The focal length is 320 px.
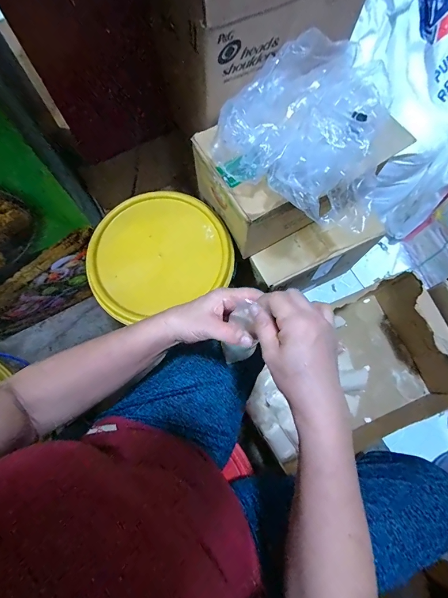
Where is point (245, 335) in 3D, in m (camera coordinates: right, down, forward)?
(0.024, 0.040, 0.357)

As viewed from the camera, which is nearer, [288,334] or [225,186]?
[288,334]

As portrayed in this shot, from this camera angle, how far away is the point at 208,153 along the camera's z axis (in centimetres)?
55.0

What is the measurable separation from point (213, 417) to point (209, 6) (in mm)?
555

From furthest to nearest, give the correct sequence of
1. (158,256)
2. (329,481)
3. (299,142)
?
1. (158,256)
2. (299,142)
3. (329,481)

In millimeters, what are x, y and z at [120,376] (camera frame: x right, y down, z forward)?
(-125, 94, 391)

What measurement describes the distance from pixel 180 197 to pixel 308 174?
0.281 meters

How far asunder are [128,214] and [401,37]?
71.5 centimetres

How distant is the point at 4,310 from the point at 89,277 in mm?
277

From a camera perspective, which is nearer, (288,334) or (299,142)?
(288,334)

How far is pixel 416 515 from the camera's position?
1.364 ft

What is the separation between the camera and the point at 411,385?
84.5 centimetres

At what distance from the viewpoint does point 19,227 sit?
22.46 inches

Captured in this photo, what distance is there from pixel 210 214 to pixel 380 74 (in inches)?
14.05

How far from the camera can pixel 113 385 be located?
1.286 ft

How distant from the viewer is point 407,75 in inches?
28.73

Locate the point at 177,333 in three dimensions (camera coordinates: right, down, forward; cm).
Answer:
(-5.5, 4.1, 38.3)

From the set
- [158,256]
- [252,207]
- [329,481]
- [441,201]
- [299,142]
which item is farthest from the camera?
[441,201]

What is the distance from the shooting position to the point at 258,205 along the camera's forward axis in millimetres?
540

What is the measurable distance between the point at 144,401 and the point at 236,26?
1.805ft

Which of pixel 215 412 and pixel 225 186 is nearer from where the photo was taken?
pixel 215 412

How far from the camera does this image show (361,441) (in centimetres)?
66.9

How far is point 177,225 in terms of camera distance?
0.657 meters
